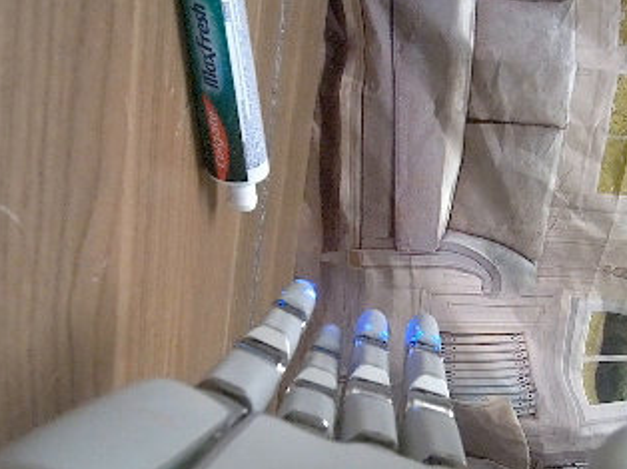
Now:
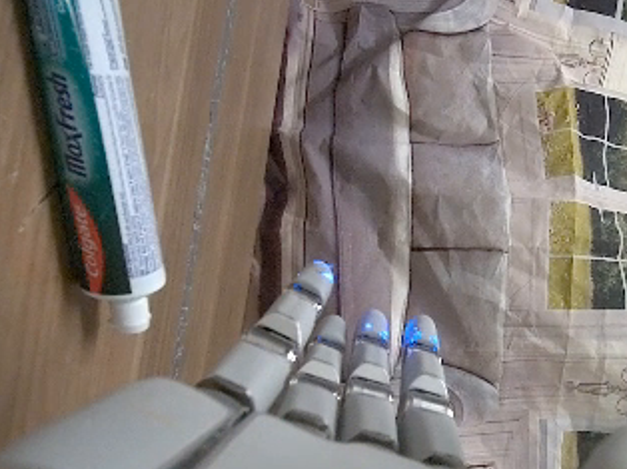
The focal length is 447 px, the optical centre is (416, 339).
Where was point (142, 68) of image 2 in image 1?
out of view
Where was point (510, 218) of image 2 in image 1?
[572, 92]
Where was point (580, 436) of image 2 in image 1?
[608, 316]
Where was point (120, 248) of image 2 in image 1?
[240, 146]
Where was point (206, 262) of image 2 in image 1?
[280, 133]
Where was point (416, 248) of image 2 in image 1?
[471, 119]
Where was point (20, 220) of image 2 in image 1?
[177, 127]
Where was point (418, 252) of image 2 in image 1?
[473, 124]
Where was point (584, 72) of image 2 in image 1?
out of view
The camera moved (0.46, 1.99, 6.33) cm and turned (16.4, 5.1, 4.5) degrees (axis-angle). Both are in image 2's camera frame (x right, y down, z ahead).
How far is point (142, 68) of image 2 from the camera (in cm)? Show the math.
Same point in image 1: out of view, so can't triangulate
Depth by eye ≈ 25.7 cm
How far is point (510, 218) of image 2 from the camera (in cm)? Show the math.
Same point in image 1: (572, 92)
Lens distortion: small, but non-square pixels can throw off triangulation
Depth by eye ≈ 66.0 cm
